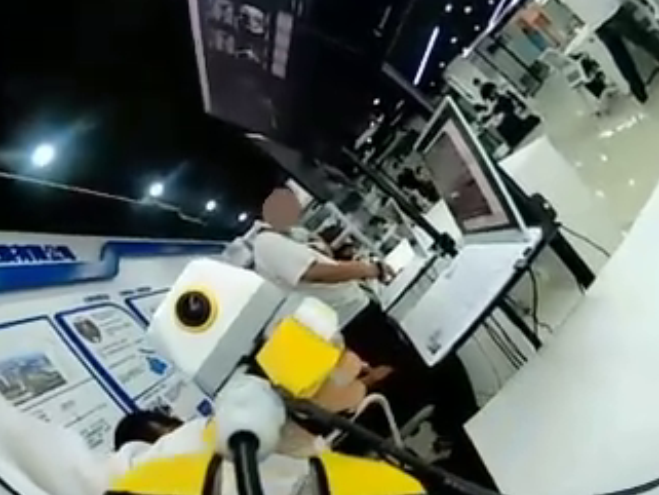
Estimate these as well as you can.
Quick one: the gland at x=243, y=417 or the spot at x=157, y=385, which is farther out from the camera? Reply in plain English.
Of the two, the spot at x=157, y=385 and the gland at x=243, y=417, the farther is the spot at x=157, y=385.
Quick one: the spot at x=380, y=3 or the spot at x=235, y=206, which is farther out from the camera? Reply in plain English.
Of the two, the spot at x=235, y=206 and the spot at x=380, y=3, the farther is the spot at x=235, y=206.
Quick one: the spot at x=473, y=42 or the spot at x=56, y=181, which is farther out from the camera? Reply in plain English.
Of the two, the spot at x=56, y=181 and the spot at x=473, y=42, the farther is the spot at x=473, y=42.
